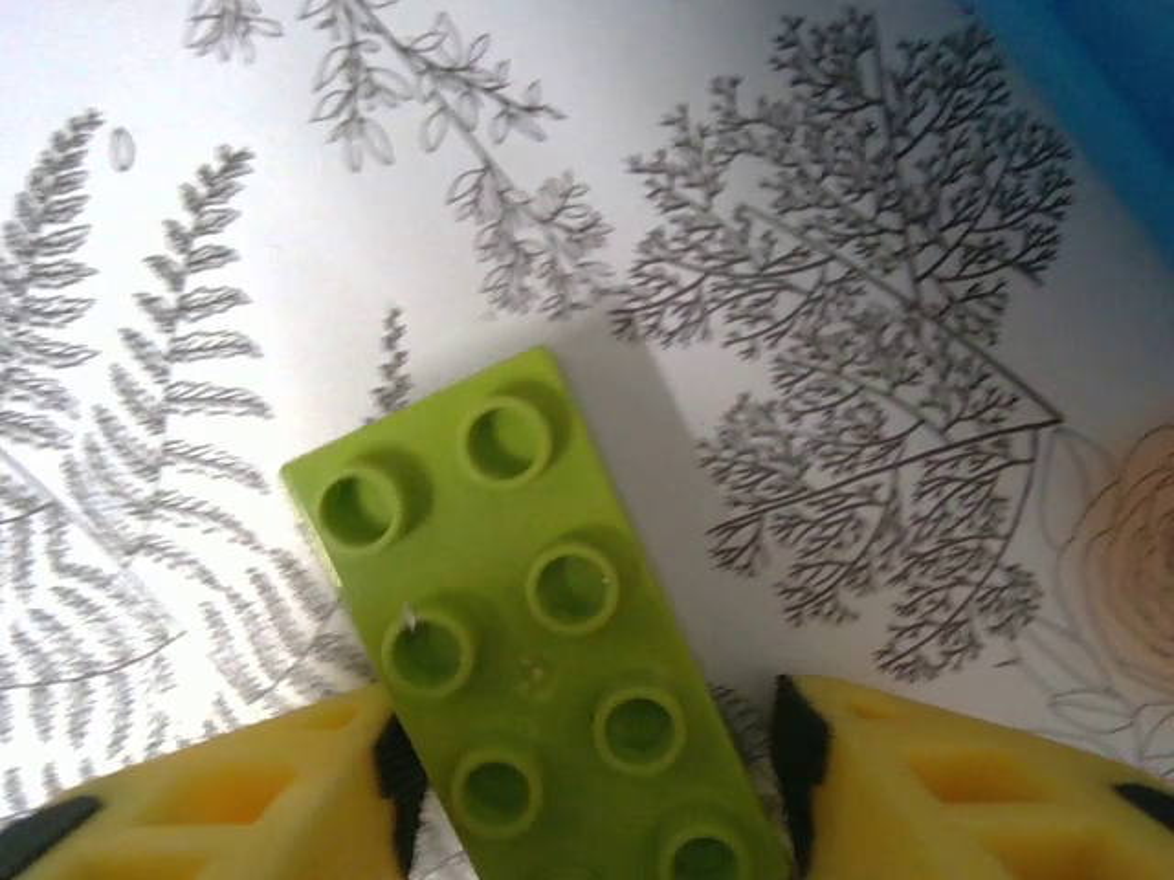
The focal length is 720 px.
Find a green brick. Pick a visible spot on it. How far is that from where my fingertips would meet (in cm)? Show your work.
Where the fingertips would meet: at (601, 712), depth ≈ 9.3 cm
Green brick: at (510, 613), depth ≈ 7.7 cm
Ahead = object depth - fingertip depth = 7.7 - 9.3 = -1.6 cm
Right of the fingertips ≈ -1.0 cm
Down from the fingertips ≈ -1.7 cm
Distance = √(ahead² + right² + down²) = √((-1.6)² + (-1.0)² + (-1.7)²) = 2.5 cm
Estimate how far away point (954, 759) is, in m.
0.070
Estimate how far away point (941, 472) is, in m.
0.093
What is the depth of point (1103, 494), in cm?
9.3
